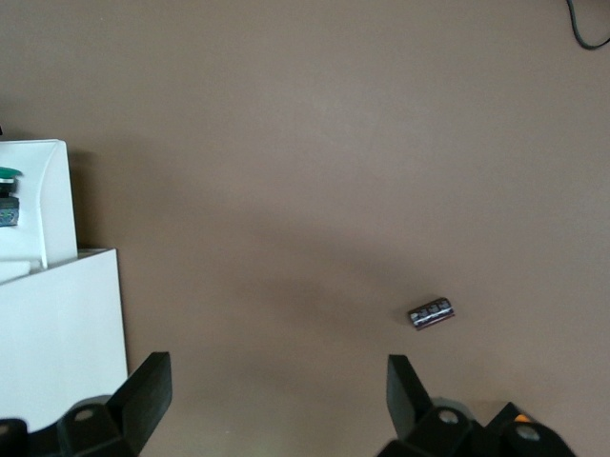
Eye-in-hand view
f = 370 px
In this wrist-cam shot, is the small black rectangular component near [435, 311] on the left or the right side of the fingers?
right
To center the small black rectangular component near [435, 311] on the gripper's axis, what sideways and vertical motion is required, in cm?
20.4 cm right; 10.5 cm down
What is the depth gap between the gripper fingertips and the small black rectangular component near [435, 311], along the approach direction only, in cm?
37.0 cm
